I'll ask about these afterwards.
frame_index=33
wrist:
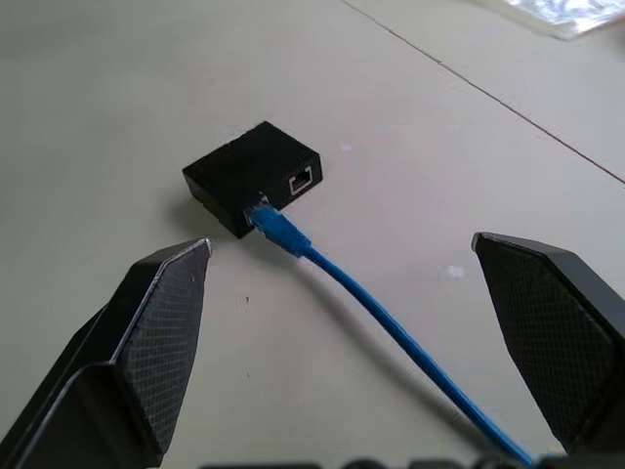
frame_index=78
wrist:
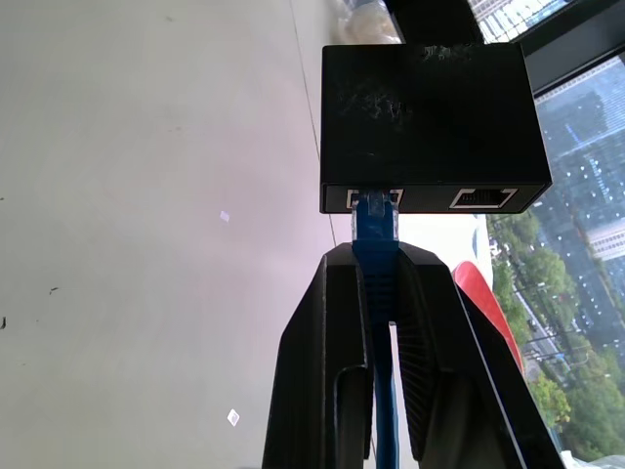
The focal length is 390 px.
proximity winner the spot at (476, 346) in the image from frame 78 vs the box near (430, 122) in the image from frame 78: The spot at (476, 346) in the image from frame 78.
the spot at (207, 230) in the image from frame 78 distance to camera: 19.6 centimeters.
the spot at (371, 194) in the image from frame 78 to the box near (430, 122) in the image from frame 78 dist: 2.4 centimeters.
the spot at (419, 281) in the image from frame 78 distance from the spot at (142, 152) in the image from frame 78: 15.6 centimeters.
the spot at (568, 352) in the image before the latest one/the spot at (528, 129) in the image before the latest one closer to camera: The spot at (568, 352) in the image before the latest one.
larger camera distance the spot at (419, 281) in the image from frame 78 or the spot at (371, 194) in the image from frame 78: The spot at (371, 194) in the image from frame 78.
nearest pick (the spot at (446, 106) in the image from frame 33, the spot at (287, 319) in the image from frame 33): The spot at (287, 319) in the image from frame 33.
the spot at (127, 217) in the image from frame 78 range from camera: 16.2 centimeters.
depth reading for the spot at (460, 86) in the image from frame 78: 10.1 centimeters.
